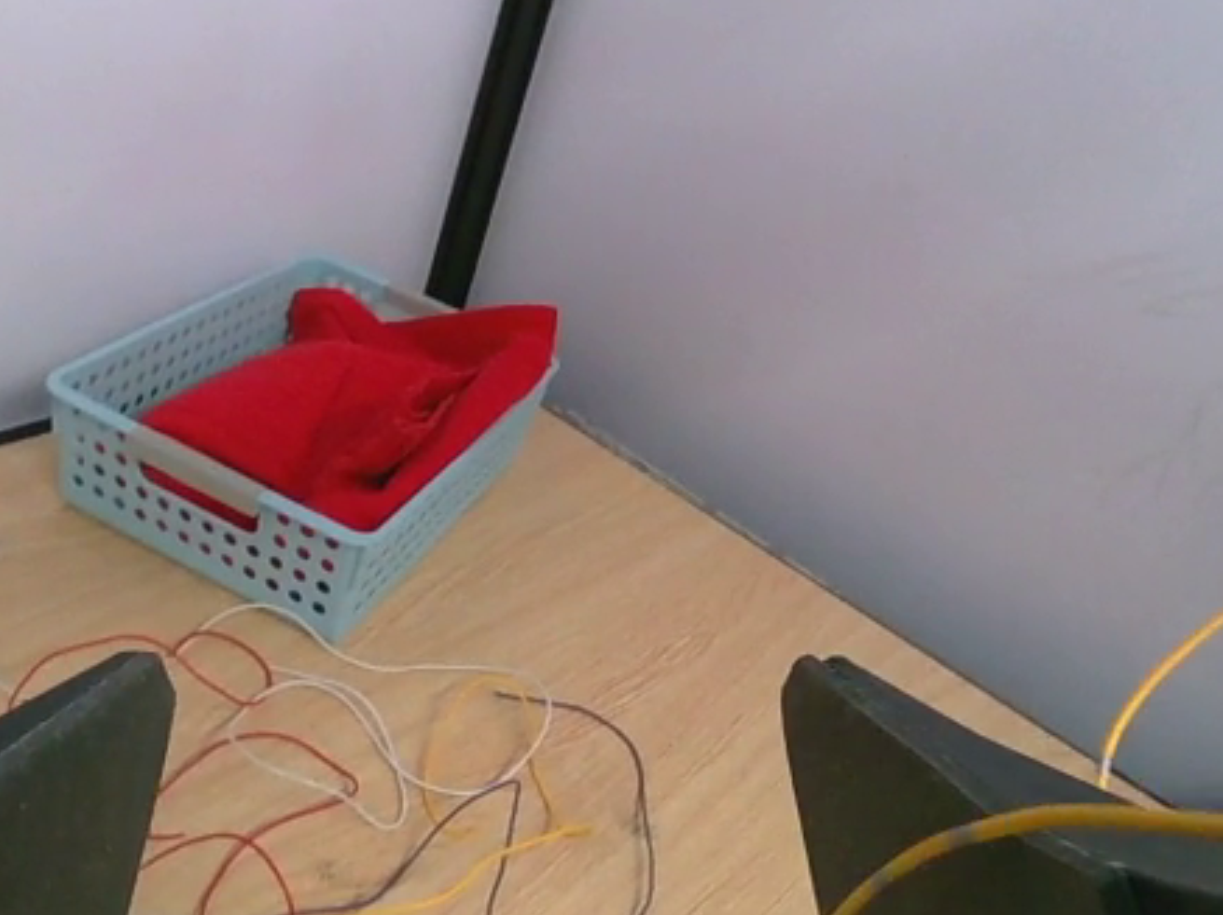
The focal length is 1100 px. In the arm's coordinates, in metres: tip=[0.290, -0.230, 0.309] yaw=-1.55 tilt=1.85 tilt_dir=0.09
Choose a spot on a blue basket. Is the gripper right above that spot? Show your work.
Blue basket: at (174, 446)
Going straight down, the gripper lands: below the image
Gap right in the image ~ -0.101 m
Gap up in the image ~ 0.389 m
Image right, in the arm's axes = (cos(yaw), sin(yaw)) = (cos(-1.55), sin(-1.55)) = (0.021, -1.000)
Image up, in the arm's axes = (-sin(yaw), cos(yaw)) = (1.000, 0.021)
Move = gap right * image right + gap up * image up = -0.101 * (0.021, -1.000) + 0.389 * (1.000, 0.021) = (0.387, 0.109) m
New position = tip + move = (0.290, -0.230) + (0.387, 0.109) = (0.677, -0.121) m
Distance to move = sqrt(0.387**2 + 0.109**2) = 0.402 m
Lined up (within 0.02 m)? 0.402 >= 0.02, so no
